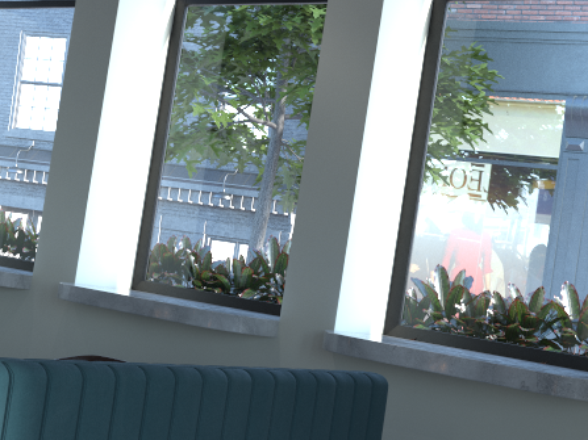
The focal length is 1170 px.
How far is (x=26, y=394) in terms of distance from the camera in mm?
2310

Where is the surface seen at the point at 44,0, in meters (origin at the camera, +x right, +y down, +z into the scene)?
(-1.56, -1.37, 7.17)

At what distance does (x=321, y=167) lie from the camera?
5415mm

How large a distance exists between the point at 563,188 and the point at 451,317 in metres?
0.78

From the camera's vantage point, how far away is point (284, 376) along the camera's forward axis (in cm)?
316

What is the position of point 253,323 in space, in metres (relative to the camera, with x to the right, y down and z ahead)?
(-0.19, 0.47, 5.32)

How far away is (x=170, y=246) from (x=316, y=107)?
1.42 meters

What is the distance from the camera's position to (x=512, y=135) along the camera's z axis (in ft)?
18.0

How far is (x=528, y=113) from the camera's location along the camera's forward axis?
5.47 meters

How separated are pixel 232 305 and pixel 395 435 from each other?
141 centimetres

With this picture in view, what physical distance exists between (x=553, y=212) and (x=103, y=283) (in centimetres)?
242

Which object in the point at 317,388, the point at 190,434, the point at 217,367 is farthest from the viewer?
the point at 317,388

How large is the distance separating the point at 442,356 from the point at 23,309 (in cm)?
262

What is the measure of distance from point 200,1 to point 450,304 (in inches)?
88.8

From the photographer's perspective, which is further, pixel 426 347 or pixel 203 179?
pixel 203 179

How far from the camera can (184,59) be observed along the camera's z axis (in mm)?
6550

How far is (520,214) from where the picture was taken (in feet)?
17.8

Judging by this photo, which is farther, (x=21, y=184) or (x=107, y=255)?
(x=21, y=184)

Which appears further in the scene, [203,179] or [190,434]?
[203,179]

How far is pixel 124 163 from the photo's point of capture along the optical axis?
637 cm

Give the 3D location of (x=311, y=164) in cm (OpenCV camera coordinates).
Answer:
(8, -26, 545)

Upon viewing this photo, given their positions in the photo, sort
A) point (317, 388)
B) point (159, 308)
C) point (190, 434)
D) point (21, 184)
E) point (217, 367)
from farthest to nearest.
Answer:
1. point (21, 184)
2. point (159, 308)
3. point (317, 388)
4. point (217, 367)
5. point (190, 434)

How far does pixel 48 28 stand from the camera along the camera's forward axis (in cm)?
715
